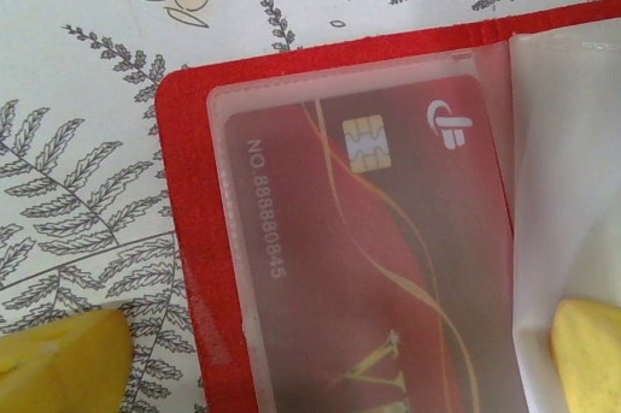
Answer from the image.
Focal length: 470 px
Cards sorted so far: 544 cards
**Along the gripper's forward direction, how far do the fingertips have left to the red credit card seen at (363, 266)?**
0.9 centimetres

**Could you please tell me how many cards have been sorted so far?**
544 cards

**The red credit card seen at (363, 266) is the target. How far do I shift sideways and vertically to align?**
0.5 centimetres to the right, then 0.8 centimetres up

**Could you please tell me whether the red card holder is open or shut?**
The red card holder is open.

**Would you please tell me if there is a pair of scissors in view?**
No, there isn't.

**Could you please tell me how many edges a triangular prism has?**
Nine edges

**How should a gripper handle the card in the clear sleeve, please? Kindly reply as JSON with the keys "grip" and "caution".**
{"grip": "hold it gently by the edges", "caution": "avoid bending it or scratching the chip"}

